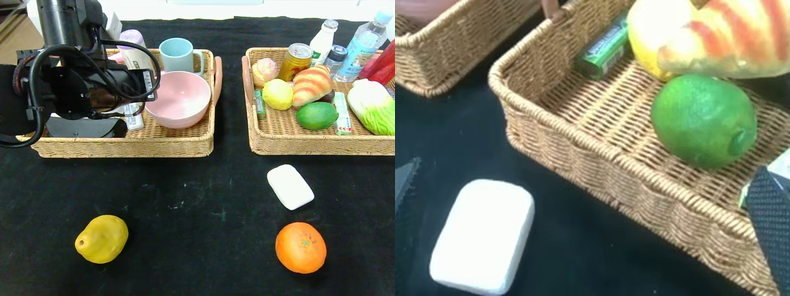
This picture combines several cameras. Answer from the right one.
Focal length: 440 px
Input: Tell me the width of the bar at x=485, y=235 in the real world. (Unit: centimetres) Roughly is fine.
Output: I'd put it at 6 cm.
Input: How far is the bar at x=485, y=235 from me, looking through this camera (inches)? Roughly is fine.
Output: The bar at x=485, y=235 sits about 13 in away.
